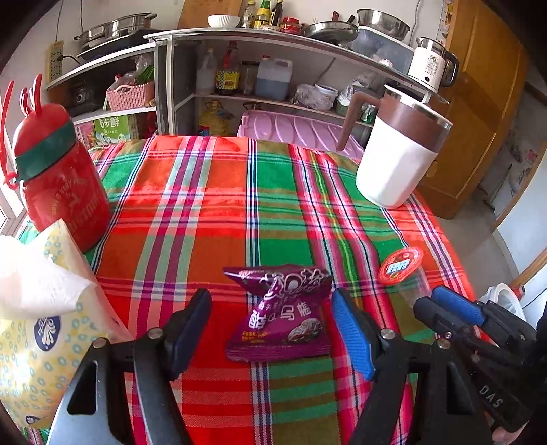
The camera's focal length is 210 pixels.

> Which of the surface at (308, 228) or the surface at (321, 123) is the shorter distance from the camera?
the surface at (308, 228)
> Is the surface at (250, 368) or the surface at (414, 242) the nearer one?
the surface at (250, 368)
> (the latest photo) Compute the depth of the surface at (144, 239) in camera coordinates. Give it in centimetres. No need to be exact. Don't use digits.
fifteen centimetres
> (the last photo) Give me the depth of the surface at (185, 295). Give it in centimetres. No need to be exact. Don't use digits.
thirteen centimetres
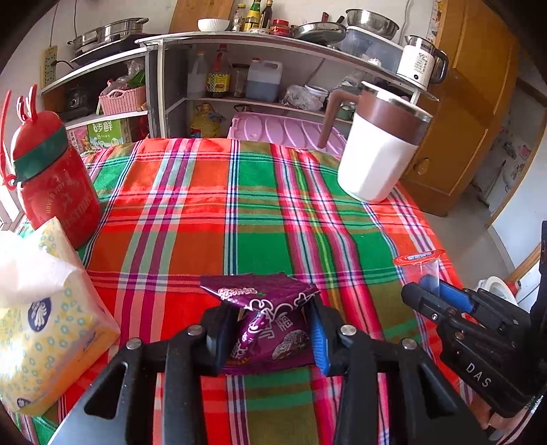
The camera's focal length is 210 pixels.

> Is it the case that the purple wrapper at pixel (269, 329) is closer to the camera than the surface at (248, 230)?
yes
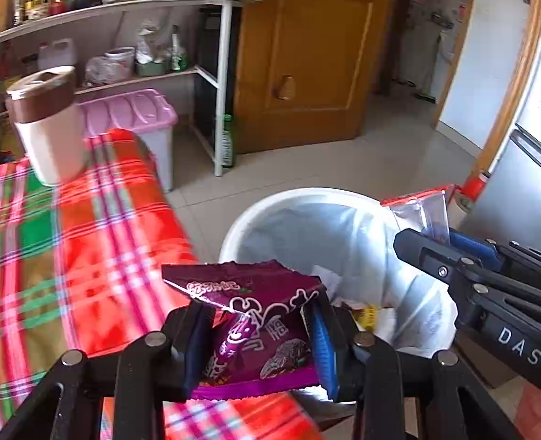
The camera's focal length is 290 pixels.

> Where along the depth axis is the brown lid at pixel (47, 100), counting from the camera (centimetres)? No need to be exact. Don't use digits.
twenty-two centimetres
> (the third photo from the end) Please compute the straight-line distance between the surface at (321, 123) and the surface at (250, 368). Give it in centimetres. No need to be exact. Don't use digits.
one hundred five centimetres
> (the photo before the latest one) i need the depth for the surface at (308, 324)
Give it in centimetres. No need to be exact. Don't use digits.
nine centimetres
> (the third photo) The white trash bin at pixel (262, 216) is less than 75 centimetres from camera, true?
yes
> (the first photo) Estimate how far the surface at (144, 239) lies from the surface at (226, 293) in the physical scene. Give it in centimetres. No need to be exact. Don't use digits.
eight centimetres
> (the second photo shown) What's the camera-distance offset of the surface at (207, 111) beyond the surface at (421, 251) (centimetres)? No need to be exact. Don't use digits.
seventy-two centimetres
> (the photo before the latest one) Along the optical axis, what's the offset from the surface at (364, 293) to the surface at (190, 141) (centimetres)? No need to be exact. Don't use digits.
eight centimetres
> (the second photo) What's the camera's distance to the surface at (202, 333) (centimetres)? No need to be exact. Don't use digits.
seven centimetres
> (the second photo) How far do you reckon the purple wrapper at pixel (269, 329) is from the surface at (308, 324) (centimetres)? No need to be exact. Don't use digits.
two centimetres
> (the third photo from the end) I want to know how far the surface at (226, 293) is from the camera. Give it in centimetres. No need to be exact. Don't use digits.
fourteen centimetres
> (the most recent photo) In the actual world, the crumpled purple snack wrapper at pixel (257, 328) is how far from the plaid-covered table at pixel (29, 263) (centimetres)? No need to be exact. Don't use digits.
twenty-six centimetres
